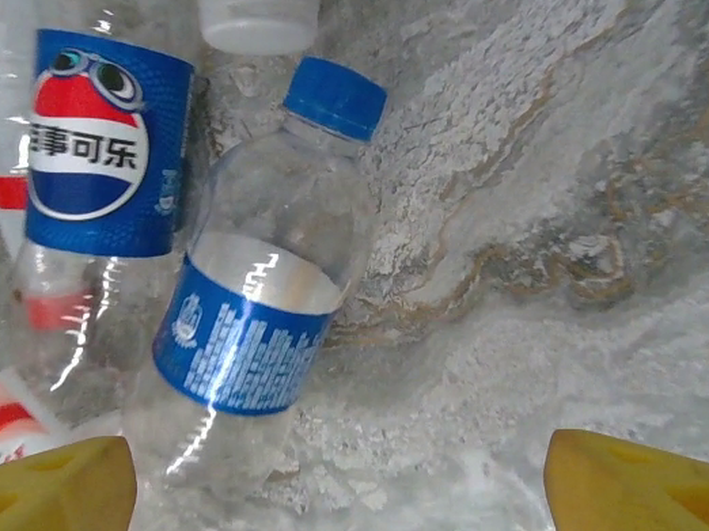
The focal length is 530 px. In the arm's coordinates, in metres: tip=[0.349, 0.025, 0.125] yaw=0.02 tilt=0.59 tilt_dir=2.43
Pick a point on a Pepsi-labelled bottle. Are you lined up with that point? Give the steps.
Pepsi-labelled bottle: at (95, 151)
Spot straight below the gripper: (473, 340)
Offset right in the picture ≈ -0.120 m
Offset up in the picture ≈ 0.070 m
Picture right, in the arm's axes = (cos(yaw), sin(yaw)) = (cos(0.02), sin(0.02)) = (1.000, 0.020)
Picture up, in the arm's axes = (-sin(yaw), cos(yaw)) = (-0.020, 1.000)
Move = offset right * picture right + offset up * picture up = -0.120 * (1.000, 0.020) + 0.070 * (-0.020, 1.000) = (-0.121, 0.068) m
New position = tip + move = (0.349, 0.025) + (-0.121, 0.068) = (0.228, 0.093) m
Length of the move = sqrt((-0.121)^2 + 0.068^2) = 0.139 m
Lined up (within 0.02 m)? 0.139 >= 0.02, so no
